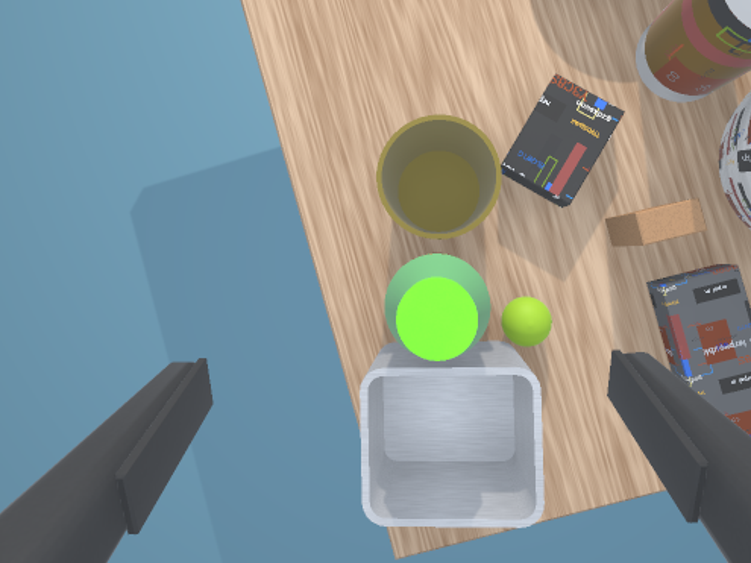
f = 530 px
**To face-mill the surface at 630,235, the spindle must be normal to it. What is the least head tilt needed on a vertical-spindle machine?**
90 deg

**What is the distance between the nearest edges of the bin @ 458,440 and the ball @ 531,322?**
3 mm

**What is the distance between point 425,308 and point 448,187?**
154 mm

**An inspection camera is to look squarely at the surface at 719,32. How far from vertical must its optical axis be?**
90 deg

